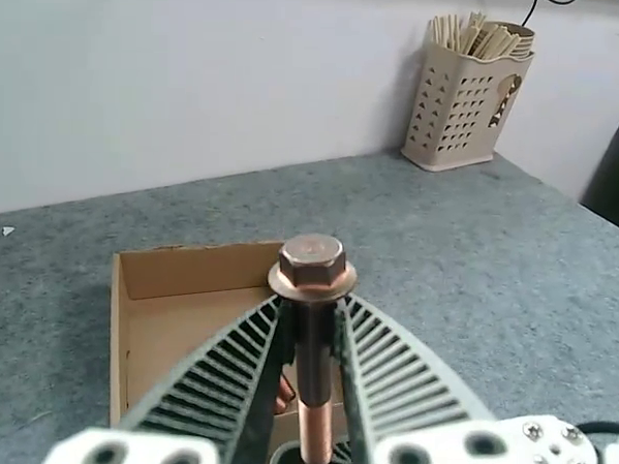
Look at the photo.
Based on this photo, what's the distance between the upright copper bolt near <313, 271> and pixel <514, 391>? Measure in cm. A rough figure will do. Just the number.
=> 32
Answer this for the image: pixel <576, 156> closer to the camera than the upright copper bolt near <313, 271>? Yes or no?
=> no
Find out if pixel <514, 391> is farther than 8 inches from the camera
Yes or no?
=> yes
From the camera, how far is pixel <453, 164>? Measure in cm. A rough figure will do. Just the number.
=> 69
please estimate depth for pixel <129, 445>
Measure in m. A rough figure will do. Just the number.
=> 0.07
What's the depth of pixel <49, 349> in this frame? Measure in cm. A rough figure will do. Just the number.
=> 33
